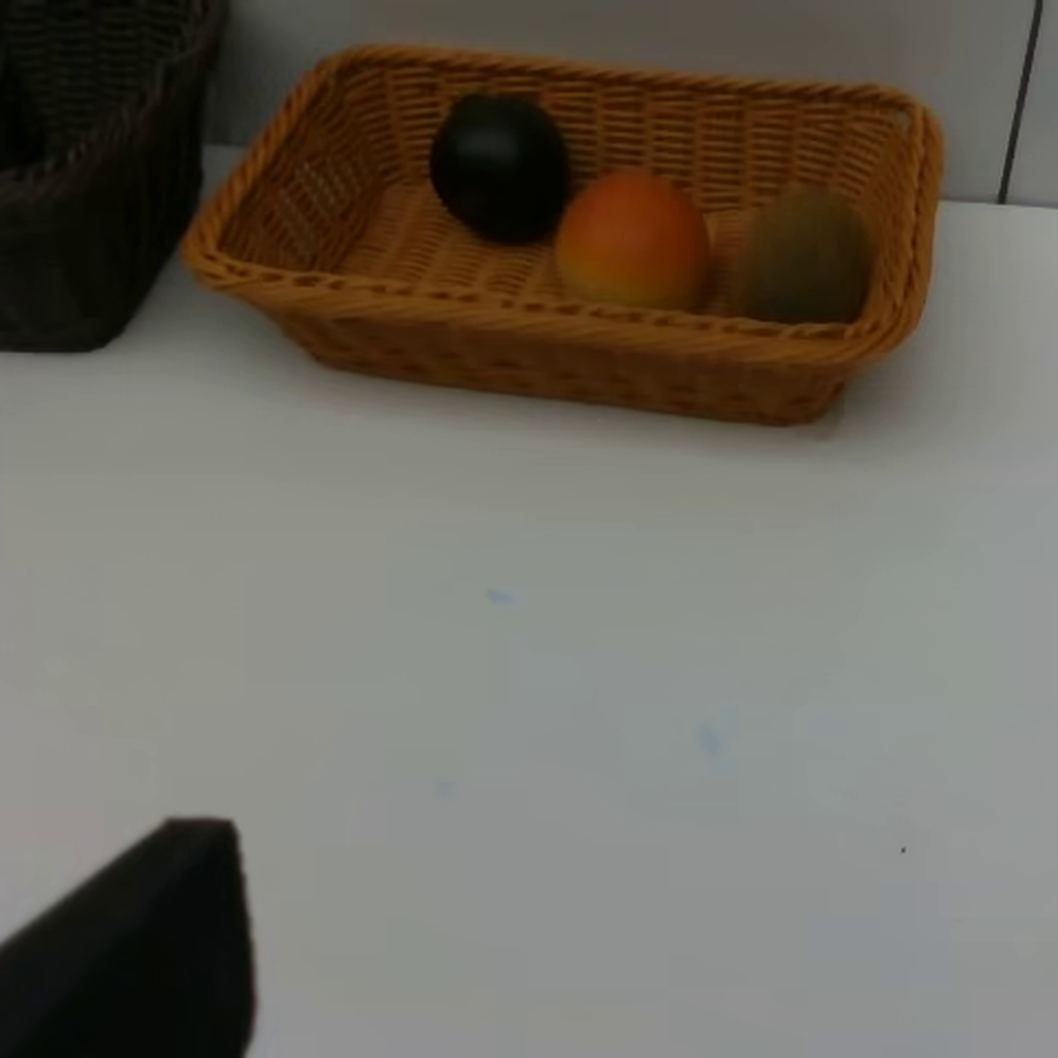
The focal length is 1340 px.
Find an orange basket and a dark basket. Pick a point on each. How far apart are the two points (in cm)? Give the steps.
Orange basket: at (327, 230), depth ≈ 61.9 cm
Dark basket: at (73, 232), depth ≈ 54.1 cm
Difference in the image plane ≈ 8.3 cm
Depth difference = 61.9 - 54.1 = 7.8 cm
Total distance = sqrt(difference in the image plane^2 + depth difference^2) = sqrt(8.3^2 + 7.8^2) = 11.4 cm
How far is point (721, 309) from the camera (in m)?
0.592
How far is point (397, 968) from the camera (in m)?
0.394
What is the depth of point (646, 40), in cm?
64.9
